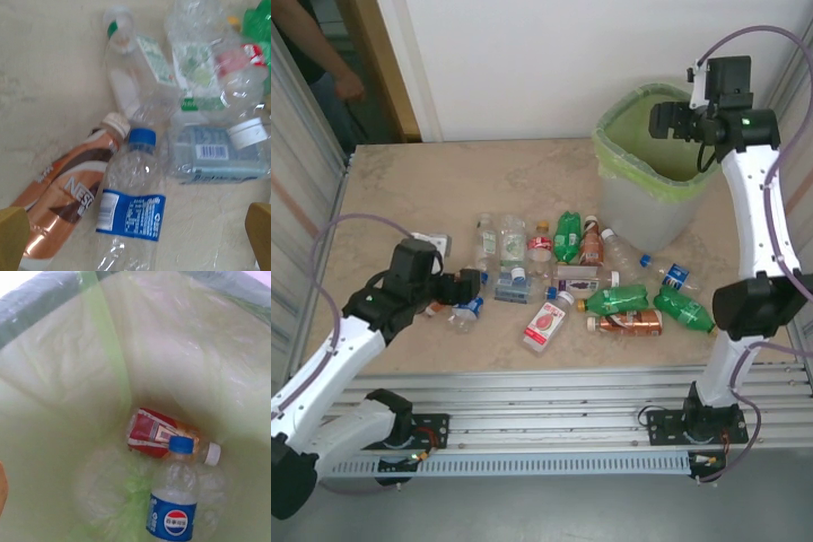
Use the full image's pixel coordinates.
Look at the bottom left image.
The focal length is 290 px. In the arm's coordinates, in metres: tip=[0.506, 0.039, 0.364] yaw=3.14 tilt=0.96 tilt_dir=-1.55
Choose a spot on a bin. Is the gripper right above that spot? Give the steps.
Bin: pixel (25, 299)
Going straight down, the gripper lands at: (160, 511)
Offset right in the image ~ -0.083 m
Offset up in the image ~ 0.116 m
Image right, in the arm's axes = (cos(yaw), sin(yaw)) = (cos(3.14), sin(3.14)) = (-1.000, 0.002)
Image up, in the arm's axes = (-sin(yaw), cos(yaw)) = (-0.002, -1.000)
Move = offset right * image right + offset up * image up = -0.083 * (-1.000, 0.002) + 0.116 * (-0.002, -1.000) = (0.083, -0.116) m
Target = tip + move = (0.506, 0.039) + (0.083, -0.116) = (0.589, -0.077) m
Distance to move = sqrt(0.083**2 + (-0.116)**2) = 0.143 m
Lined up (within 0.02 m)? 0.143 >= 0.02, so no
